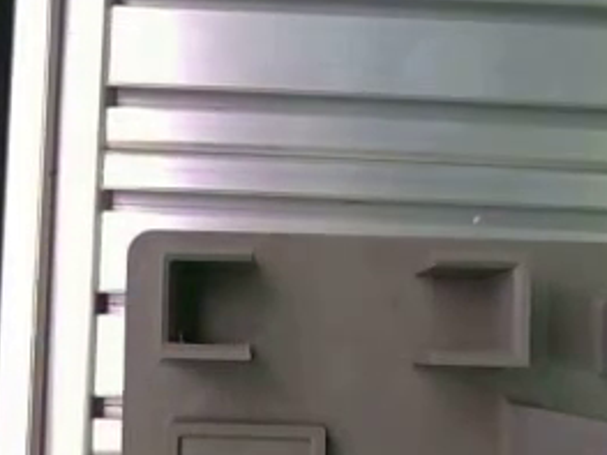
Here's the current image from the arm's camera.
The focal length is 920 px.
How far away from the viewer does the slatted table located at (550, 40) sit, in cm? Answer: 37.0cm
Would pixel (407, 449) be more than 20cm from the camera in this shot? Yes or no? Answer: Yes
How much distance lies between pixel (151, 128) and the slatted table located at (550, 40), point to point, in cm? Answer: 15.9cm
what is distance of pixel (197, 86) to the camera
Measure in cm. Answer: 35.9cm
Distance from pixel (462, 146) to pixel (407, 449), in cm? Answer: 11.9cm
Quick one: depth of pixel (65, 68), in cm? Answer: 35.7cm
